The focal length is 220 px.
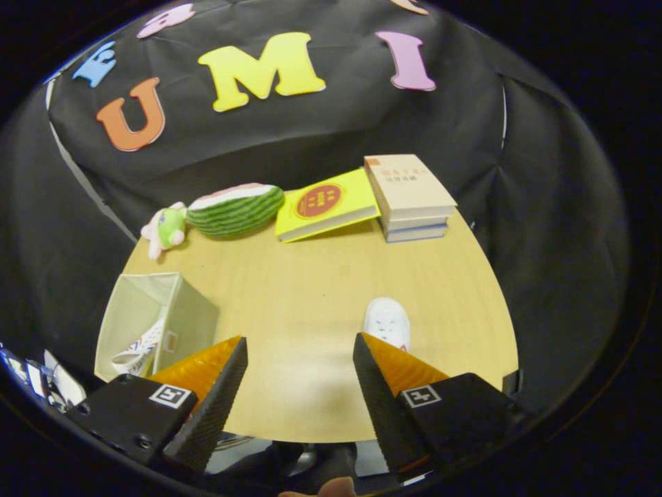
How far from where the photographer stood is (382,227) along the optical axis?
0.58 m

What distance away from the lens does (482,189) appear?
0.88 m

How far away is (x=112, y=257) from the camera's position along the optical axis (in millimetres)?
720

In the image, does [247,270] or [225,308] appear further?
[247,270]

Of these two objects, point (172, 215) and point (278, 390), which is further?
point (172, 215)

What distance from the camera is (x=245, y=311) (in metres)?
0.44

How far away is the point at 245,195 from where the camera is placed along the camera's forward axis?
1.692ft

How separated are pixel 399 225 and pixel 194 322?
1.651ft

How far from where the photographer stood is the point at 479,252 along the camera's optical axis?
51.2 centimetres

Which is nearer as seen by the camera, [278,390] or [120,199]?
[278,390]

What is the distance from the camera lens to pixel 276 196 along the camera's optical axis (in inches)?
22.55

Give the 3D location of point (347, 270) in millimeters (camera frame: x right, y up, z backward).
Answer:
(38, -57, -508)

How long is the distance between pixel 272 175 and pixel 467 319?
0.76 m

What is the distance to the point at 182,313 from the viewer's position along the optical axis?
316 millimetres

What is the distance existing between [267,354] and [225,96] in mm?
804

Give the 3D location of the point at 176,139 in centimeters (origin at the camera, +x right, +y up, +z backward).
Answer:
(-50.2, 43.2, -52.5)

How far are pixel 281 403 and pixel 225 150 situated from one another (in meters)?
0.81

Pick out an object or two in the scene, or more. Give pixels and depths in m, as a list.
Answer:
- watermelon-shaped plush (236, 210): 0.519 m
- white shoe (140, 352): 0.296 m
- beige storage box (147, 314): 0.398 m
- wooden table (302, 290): 0.477 m
- yellow book (325, 203): 0.542 m
- small plush toy (165, 228): 0.549 m
